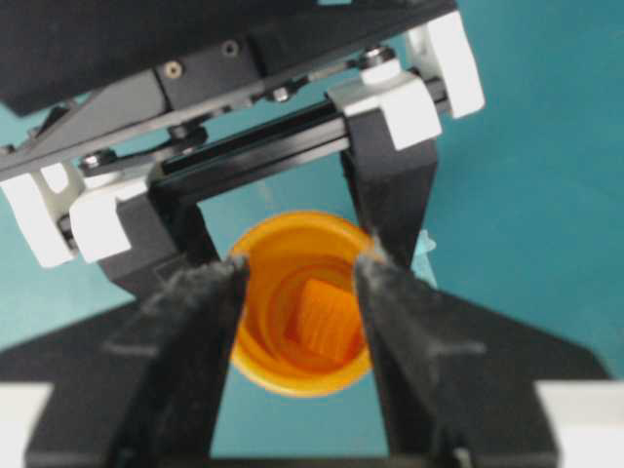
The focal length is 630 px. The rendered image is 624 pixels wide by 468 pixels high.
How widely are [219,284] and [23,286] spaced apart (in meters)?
0.265

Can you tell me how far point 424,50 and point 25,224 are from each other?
15.0 centimetres

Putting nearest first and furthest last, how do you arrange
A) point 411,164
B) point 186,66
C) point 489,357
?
point 489,357
point 186,66
point 411,164

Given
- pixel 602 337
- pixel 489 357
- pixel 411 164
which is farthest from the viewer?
pixel 602 337

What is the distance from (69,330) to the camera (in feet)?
0.323

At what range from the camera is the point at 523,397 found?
0.079 m

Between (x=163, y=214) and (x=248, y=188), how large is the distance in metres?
0.127

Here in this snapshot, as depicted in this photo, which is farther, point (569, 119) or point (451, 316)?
point (569, 119)

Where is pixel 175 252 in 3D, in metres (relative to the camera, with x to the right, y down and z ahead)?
(-0.047, 0.003, 0.224)

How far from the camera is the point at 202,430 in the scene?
0.124m

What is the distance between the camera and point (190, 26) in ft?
0.321

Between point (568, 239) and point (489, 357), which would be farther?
point (568, 239)

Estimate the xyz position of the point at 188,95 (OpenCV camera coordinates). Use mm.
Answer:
(-35, -44, 188)

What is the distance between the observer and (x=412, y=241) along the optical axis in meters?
0.237

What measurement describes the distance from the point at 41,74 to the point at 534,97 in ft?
0.963

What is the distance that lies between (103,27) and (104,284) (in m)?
0.270

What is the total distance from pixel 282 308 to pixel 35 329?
6.99 inches

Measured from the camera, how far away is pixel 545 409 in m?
0.078

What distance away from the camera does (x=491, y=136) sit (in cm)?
33.6

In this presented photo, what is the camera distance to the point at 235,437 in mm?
318

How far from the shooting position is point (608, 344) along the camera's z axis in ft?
0.999

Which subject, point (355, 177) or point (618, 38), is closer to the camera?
point (355, 177)

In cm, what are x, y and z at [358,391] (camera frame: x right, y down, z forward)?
(2.5, 7.3, 31.5)
